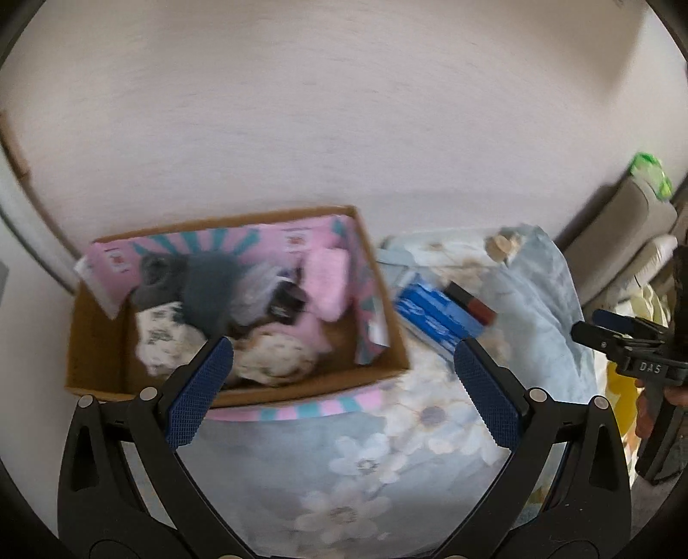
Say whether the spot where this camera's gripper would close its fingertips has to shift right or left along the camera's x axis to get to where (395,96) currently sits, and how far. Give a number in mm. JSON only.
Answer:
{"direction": "right", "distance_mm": 44}

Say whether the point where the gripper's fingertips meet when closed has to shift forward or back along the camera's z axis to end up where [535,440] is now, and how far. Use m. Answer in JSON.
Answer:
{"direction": "back", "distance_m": 0.084}

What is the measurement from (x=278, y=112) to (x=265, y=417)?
26.9cm

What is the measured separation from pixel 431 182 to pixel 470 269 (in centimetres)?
15.7

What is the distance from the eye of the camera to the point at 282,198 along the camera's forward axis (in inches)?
9.74

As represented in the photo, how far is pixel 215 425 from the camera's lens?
226mm

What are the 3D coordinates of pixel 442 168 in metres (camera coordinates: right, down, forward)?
(0.111, -0.127, 0.261)

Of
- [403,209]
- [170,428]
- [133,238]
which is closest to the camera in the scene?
[170,428]

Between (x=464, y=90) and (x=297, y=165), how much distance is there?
173mm

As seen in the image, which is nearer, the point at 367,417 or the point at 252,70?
the point at 252,70

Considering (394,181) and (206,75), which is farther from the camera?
(394,181)

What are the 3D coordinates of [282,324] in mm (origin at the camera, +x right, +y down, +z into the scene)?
(-61, 42, 258)

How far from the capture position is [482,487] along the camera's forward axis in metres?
0.206

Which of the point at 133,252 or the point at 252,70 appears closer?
the point at 252,70

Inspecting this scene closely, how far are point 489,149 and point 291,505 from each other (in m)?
0.440

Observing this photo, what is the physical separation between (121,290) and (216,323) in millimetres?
162

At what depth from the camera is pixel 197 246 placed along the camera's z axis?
24.4cm

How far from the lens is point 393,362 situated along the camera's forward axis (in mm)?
212

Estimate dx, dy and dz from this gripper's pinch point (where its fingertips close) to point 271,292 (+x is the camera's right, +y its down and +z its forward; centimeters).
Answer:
(-7.4, -2.4, 13.5)

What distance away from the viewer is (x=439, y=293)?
331mm

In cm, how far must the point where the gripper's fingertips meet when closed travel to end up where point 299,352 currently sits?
11.3

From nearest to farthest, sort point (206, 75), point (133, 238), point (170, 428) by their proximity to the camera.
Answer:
point (170, 428)
point (206, 75)
point (133, 238)

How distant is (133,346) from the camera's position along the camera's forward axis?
0.803 ft

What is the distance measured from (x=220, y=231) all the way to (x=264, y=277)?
65 mm

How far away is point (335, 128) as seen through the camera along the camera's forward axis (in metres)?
0.194

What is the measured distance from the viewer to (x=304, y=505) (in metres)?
0.195

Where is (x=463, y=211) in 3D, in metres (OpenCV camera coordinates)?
(0.167, -0.098, 0.332)
